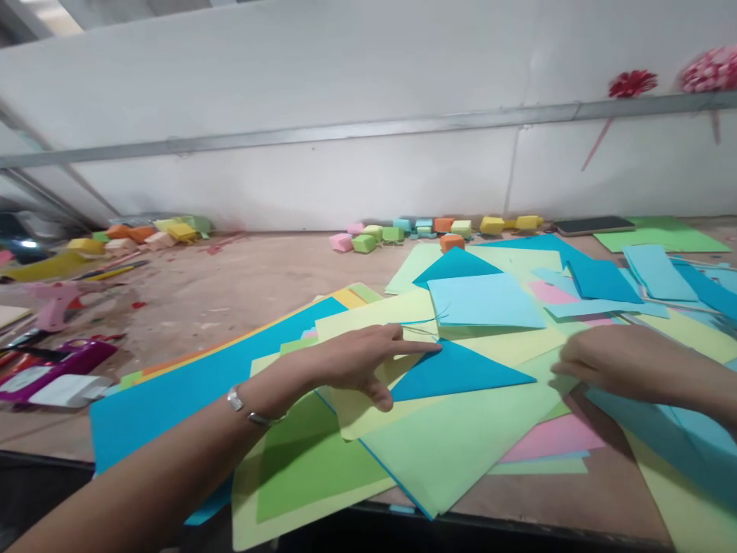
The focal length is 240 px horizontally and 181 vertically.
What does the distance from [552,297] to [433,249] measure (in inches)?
10.42

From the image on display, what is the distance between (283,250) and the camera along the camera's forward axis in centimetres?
66.7

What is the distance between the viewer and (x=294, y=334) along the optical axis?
39.3 cm

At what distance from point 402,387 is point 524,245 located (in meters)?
0.433

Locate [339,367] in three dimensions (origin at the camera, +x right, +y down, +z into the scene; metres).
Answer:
(-0.024, 0.111, 0.235)

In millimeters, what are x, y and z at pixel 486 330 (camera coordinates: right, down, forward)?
(163, 99, 312)

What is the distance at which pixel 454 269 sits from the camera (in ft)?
1.370

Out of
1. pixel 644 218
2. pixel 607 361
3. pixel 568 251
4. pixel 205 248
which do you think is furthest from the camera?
pixel 205 248

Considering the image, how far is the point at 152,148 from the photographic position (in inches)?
25.52

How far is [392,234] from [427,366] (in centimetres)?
38.5

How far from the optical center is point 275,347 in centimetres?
37.8

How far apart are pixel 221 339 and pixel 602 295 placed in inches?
23.33

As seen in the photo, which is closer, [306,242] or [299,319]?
[299,319]

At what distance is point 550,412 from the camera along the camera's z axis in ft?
0.695

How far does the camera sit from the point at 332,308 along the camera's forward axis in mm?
428

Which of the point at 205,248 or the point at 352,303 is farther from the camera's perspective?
the point at 205,248

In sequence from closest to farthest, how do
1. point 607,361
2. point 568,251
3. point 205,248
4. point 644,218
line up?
point 607,361
point 568,251
point 644,218
point 205,248

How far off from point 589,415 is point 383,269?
40.0cm

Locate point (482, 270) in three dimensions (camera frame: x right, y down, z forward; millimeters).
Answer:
(204, -15, 404)

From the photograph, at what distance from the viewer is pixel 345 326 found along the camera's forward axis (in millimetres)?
377

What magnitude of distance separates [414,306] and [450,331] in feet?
0.260

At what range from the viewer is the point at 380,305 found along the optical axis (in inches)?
15.88
